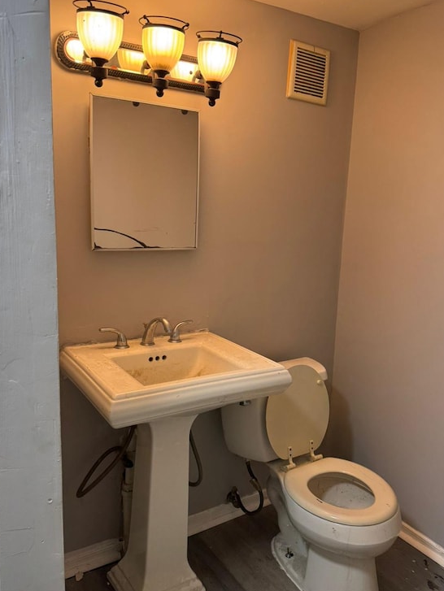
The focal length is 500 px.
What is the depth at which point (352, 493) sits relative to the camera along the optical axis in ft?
6.64

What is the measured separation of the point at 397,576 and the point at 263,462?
0.68 meters

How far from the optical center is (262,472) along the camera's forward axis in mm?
2401

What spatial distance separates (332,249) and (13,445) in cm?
195

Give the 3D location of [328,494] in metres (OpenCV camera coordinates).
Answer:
(0.43, 0.81, 2.03)

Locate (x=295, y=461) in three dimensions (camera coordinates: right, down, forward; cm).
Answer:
(31, 71, 213)

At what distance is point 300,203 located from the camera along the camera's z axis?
7.43 ft

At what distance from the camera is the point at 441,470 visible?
2.07 m

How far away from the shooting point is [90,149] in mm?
1717

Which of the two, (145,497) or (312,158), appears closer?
(145,497)

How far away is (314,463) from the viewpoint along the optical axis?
2074 mm

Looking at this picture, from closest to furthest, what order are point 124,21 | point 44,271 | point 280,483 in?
point 44,271
point 124,21
point 280,483

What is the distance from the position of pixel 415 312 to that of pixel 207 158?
1.10 m

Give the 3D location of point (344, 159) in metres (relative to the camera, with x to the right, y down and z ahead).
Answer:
(0.59, -0.65, 2.37)

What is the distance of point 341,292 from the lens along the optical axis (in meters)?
2.48

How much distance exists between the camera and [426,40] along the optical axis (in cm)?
200

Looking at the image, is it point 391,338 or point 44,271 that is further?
point 391,338

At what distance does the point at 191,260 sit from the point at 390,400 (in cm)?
112

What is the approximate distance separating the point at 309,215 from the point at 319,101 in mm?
506

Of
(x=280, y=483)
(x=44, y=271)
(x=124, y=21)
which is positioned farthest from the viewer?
(x=280, y=483)

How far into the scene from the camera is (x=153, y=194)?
1.86 m

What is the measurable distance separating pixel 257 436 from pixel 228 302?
1.86 feet

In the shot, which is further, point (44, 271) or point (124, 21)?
point (124, 21)
